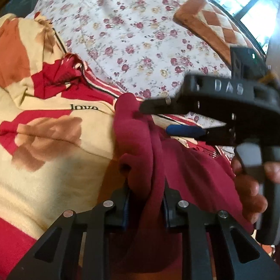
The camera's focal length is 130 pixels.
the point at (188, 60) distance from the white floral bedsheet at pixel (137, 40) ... 0.16 metres
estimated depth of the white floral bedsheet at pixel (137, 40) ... 0.31 metres
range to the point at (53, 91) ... 0.22 metres
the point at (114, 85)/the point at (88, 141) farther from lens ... the point at (114, 85)
